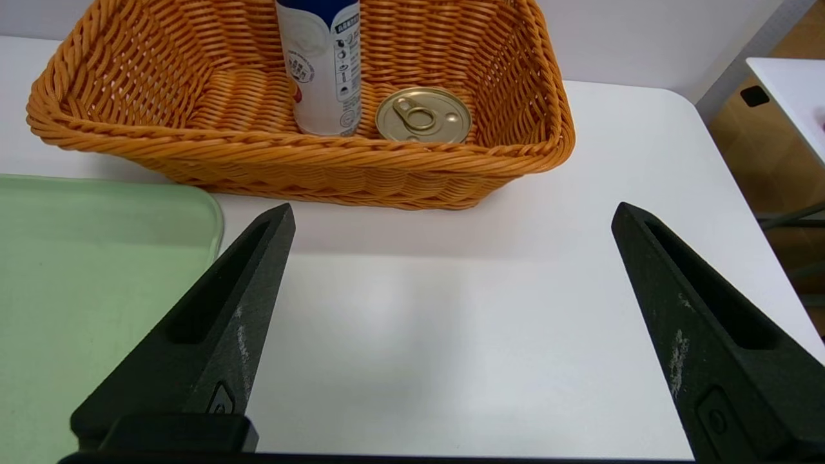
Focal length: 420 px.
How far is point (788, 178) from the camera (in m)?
1.490
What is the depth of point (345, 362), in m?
0.250
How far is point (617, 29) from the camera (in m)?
0.374
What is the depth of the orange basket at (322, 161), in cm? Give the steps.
True size ≈ 29.8 cm
Edges: (27, 105), (568, 105)
Size in the image = 568 − 27 = 541 px
Distance from the camera = focal length × true size ÷ size in the image = 420 × 29.8 ÷ 541 = 23.1 cm
